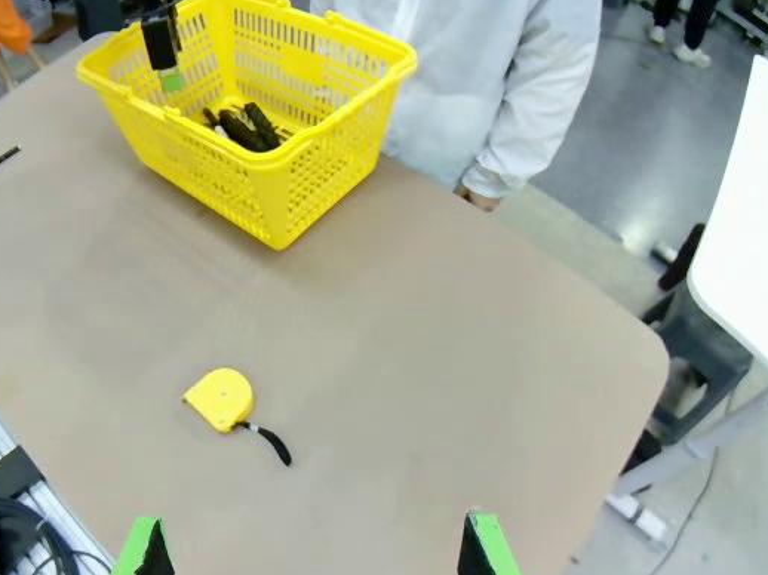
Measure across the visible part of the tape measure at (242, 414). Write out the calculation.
Physical size ≈ 12.2 cm
Opposite edges: (202, 378), (291, 459)
Apparent size = √((291 − 202)² + (459 − 378)²) = 120 px
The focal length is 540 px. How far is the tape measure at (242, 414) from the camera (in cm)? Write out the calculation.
Depth = focal length × physical size ÷ apparent size = 540 × 12.2 ÷ 120 = 54.9 cm
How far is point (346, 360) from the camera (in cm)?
57.1
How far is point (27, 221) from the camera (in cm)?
68.9
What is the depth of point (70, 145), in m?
0.756
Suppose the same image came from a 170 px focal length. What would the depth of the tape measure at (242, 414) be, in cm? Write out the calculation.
Depth = focal length × physical size ÷ apparent size = 170 × 12.2 ÷ 120 = 17.3 cm
